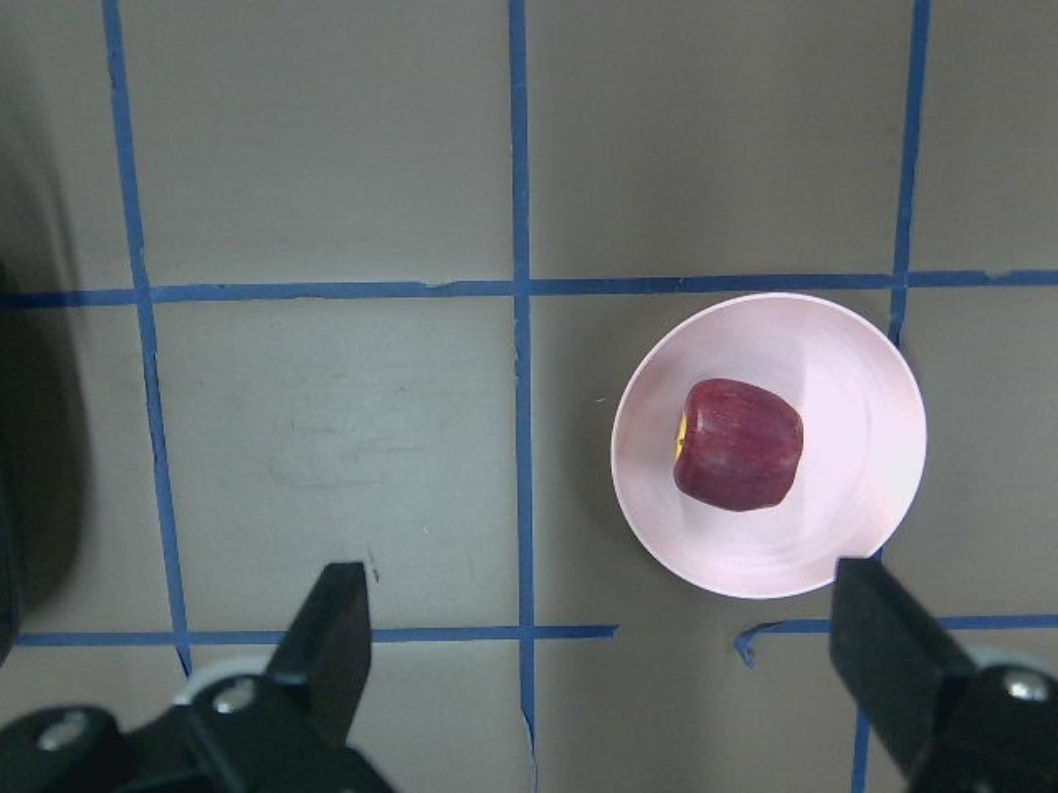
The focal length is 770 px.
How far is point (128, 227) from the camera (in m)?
0.481
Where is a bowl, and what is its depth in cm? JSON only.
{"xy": [802, 347], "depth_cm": 49.2}
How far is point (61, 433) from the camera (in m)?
0.507
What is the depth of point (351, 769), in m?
0.081
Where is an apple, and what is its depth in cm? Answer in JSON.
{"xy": [739, 438], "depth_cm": 43.2}
